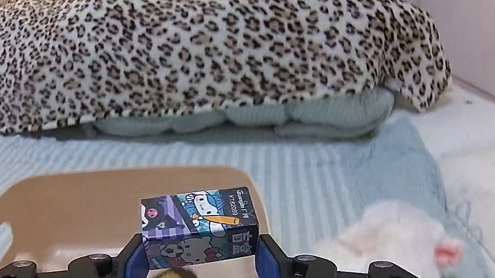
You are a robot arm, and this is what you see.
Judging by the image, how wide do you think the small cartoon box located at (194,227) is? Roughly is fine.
3 centimeters.
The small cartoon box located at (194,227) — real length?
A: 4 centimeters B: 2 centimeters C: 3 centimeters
A
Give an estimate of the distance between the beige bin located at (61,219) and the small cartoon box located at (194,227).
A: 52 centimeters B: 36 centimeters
B
